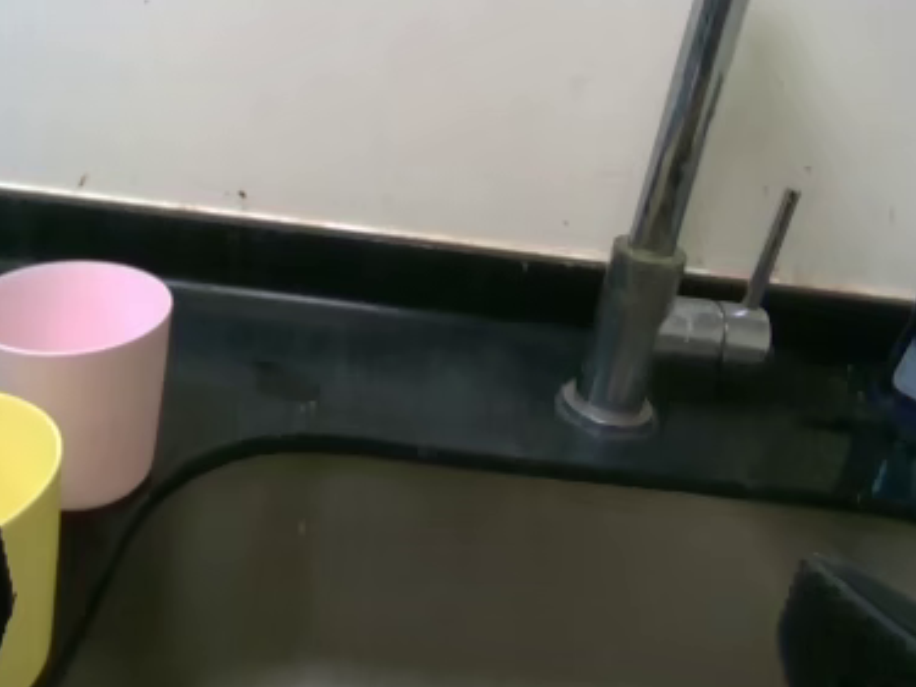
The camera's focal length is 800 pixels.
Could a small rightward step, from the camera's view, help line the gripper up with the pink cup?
No
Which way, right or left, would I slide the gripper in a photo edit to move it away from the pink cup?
Right
